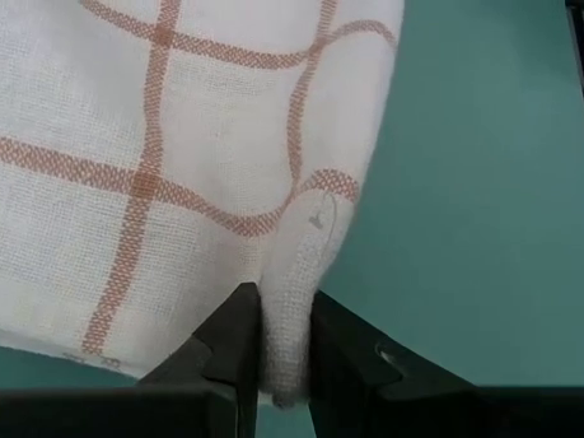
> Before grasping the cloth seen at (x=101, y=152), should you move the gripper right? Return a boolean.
False
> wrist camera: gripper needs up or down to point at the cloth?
Up.
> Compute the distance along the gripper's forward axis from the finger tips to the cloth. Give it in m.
~0.033 m.
